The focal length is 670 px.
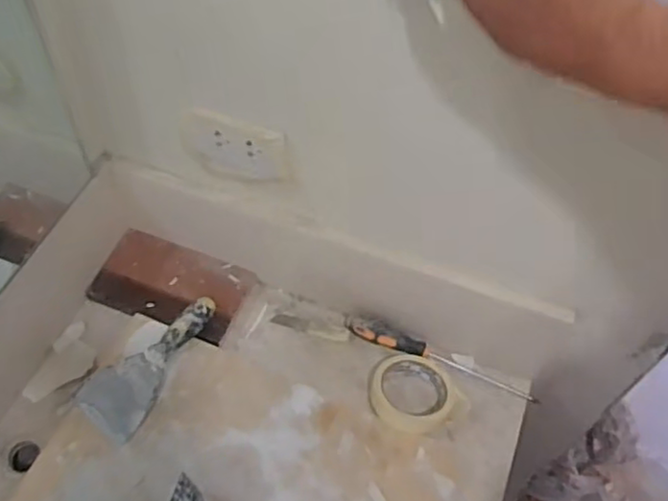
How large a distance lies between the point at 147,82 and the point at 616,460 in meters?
1.162

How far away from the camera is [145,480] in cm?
73.3

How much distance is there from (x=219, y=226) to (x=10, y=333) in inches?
11.18

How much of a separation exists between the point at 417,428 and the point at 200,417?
0.257 m

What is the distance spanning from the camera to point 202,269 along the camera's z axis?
905mm

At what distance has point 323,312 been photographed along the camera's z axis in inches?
35.18

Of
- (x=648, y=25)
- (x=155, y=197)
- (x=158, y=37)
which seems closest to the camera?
(x=648, y=25)

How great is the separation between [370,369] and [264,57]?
0.407 m

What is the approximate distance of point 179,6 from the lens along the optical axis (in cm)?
63.4

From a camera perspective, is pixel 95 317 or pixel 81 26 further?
pixel 95 317

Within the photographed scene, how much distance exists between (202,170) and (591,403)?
1.851ft

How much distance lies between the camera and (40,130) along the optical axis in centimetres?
86.6

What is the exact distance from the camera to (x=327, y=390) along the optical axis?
827 millimetres

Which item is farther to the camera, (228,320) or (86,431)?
(228,320)

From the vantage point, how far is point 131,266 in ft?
2.923

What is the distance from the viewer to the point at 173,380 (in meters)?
0.803

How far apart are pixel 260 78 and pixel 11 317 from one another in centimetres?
39.4

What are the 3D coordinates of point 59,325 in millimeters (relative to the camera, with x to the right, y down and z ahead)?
(-348, 95, 824)

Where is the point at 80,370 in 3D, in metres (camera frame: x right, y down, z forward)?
(-0.331, 0.157, 0.850)

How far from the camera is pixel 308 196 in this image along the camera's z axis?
76.8 cm

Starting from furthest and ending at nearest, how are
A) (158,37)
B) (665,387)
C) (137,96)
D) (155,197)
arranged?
1. (665,387)
2. (155,197)
3. (137,96)
4. (158,37)

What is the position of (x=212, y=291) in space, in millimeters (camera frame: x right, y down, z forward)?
(-163, 55, 890)
